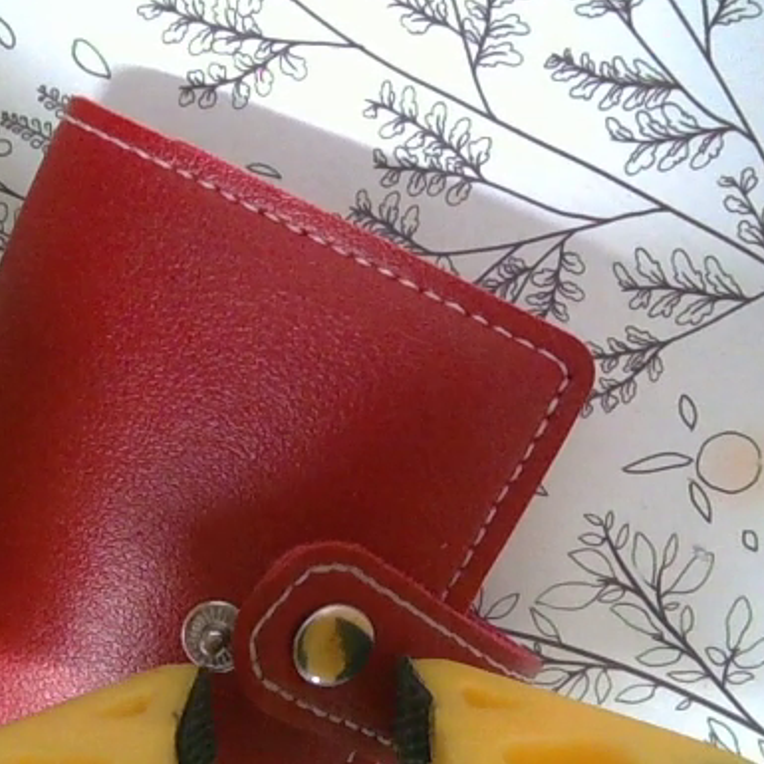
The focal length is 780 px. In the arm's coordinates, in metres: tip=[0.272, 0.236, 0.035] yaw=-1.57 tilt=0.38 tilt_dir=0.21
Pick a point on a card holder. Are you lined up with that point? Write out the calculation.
Card holder: at (231, 403)
Going straight down, the gripper lands at: (305, 697)
Error right in the image ≈ -0.008 m
Error up in the image ≈ 0.036 m
Image right, in the arm's axes = (cos(yaw), sin(yaw)) = (cos(-1.57), sin(-1.57)) = (0.001, -1.000)
Image up, in the arm's axes = (-sin(yaw), cos(yaw)) = (1.000, 0.001)
Move = error right × image right + error up × image up = -0.008 × (0.001, -1.000) + 0.036 × (1.000, 0.001) = (0.036, 0.008) m
New position = tip + move = (0.272, 0.236) + (0.036, 0.008) = (0.308, 0.244) m
Distance to move = √(0.036² + 0.008²) = 0.037 m
Lined up (within 0.02 m)? 0.037 ≥ 0.02, so no
